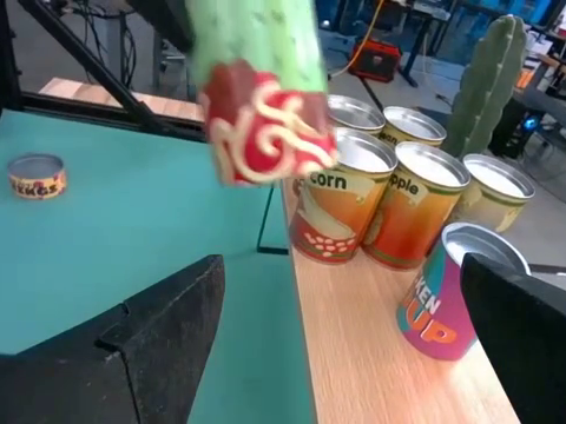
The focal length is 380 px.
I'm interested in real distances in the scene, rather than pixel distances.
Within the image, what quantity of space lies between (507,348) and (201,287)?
0.231ft

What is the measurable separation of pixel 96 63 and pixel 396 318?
23.20 inches

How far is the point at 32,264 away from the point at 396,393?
407 millimetres

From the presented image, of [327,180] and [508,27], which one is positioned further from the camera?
[508,27]

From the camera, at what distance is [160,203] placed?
0.570 m

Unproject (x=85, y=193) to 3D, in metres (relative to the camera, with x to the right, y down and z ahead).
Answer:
(-0.271, -0.025, 0.552)

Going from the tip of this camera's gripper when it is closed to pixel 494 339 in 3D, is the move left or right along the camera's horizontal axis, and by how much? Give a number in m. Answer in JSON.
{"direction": "right", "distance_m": 0.030}

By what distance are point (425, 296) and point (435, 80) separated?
506.6cm

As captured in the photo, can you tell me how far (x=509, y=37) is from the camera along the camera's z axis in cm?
42.5

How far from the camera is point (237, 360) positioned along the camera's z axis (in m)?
0.403

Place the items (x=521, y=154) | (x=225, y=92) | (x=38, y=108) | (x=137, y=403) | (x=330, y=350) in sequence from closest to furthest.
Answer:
(x=137, y=403) < (x=225, y=92) < (x=330, y=350) < (x=38, y=108) < (x=521, y=154)

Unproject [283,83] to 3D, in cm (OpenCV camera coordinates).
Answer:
(0.1, -5.3, 15.7)

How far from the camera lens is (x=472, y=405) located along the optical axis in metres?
0.253

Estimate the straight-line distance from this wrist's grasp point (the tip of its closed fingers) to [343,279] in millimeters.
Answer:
222

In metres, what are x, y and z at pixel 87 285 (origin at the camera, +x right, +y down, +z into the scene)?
(-0.213, 0.081, 0.439)

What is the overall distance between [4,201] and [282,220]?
1.183 ft

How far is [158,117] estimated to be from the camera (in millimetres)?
697

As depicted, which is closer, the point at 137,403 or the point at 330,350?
the point at 137,403

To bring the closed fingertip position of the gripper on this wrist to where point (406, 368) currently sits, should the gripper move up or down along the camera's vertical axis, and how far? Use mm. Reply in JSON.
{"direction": "down", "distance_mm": 94}

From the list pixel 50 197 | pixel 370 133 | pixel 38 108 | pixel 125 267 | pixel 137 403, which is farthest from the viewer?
pixel 38 108

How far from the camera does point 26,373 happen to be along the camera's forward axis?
45mm

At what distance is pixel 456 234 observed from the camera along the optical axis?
0.892ft

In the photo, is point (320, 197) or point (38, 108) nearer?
point (320, 197)

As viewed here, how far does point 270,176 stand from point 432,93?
458.0cm

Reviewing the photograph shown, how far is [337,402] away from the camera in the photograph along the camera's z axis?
238 mm

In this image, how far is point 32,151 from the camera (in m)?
0.597

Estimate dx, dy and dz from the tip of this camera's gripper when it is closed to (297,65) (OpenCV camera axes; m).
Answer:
(-0.014, -0.079, 0.051)
